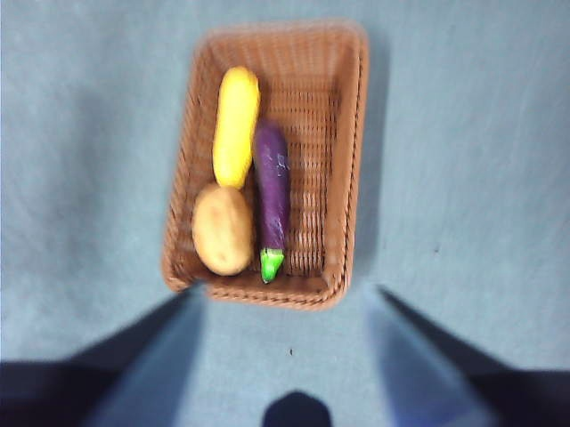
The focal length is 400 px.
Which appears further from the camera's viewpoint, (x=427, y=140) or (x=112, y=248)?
(x=112, y=248)

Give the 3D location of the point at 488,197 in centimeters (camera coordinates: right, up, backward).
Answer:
(20.8, 1.5, -42.7)

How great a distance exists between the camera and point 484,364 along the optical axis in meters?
0.070

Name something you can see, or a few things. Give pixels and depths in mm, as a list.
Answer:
- brown potato (223, 228): 404 mm
- yellow corn cob (236, 124): 441 mm
- brown wicker basket (343, 107): 443 mm

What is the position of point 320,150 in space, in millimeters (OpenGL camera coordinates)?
(33, 71, -464)

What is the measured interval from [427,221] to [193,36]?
389 mm

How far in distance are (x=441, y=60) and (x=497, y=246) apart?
22.2 cm

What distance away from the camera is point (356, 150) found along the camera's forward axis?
39.9 centimetres

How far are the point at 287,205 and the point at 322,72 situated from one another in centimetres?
16.6

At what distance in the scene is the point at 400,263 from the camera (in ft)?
1.411

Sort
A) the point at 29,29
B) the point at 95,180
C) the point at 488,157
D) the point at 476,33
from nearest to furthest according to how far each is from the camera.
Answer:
the point at 488,157
the point at 476,33
the point at 95,180
the point at 29,29

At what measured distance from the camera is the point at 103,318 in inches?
18.92

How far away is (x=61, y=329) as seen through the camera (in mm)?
488

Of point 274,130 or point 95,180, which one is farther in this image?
point 95,180

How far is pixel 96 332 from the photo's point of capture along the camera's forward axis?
0.479 metres

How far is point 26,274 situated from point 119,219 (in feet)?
0.464

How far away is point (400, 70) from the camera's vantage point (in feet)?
1.564

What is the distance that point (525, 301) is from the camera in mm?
399
